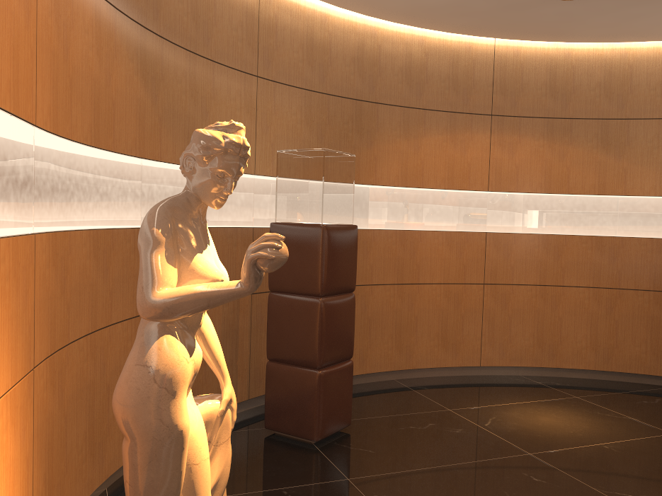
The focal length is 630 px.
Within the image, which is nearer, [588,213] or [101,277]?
[101,277]

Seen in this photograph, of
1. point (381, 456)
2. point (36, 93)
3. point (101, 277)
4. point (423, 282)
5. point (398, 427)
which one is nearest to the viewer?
point (36, 93)

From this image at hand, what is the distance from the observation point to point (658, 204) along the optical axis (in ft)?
19.8

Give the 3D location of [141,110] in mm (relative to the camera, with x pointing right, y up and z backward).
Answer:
(-1084, 792, -3616)

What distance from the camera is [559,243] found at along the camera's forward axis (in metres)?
6.24

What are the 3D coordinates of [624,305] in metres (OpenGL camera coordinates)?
(2.89, -0.57, -6.17)

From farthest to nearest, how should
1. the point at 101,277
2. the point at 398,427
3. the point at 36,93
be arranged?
the point at 398,427
the point at 101,277
the point at 36,93

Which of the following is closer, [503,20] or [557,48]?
[503,20]

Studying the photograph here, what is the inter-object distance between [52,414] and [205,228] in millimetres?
1276

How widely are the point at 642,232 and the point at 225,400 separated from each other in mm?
5244

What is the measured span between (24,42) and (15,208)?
0.58m

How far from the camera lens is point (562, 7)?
16.7 ft

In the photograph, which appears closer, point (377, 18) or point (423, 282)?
point (377, 18)

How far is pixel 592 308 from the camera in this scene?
20.4ft

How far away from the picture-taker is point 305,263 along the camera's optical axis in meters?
4.20

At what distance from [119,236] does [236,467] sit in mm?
1574

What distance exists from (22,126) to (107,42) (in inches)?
46.3

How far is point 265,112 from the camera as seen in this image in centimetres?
488

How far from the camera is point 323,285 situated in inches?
164

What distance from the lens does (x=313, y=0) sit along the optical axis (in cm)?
521

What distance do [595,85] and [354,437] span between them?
4.18 metres

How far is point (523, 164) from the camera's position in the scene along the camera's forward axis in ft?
20.4

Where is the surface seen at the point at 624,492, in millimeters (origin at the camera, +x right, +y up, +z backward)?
(1716, -1426, -3644)
